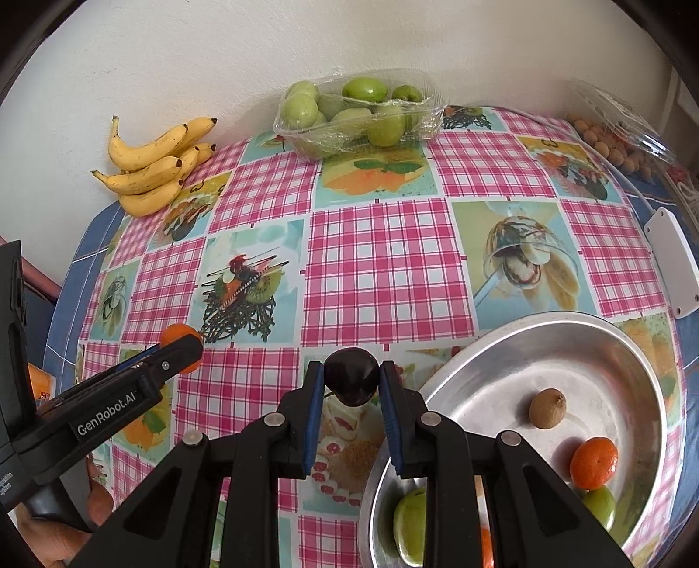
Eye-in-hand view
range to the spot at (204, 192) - 31cm
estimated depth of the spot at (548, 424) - 12cm
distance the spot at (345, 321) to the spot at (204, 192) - 28cm
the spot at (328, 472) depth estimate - 15cm
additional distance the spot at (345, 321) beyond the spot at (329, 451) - 3cm
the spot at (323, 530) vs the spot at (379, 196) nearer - the spot at (323, 530)
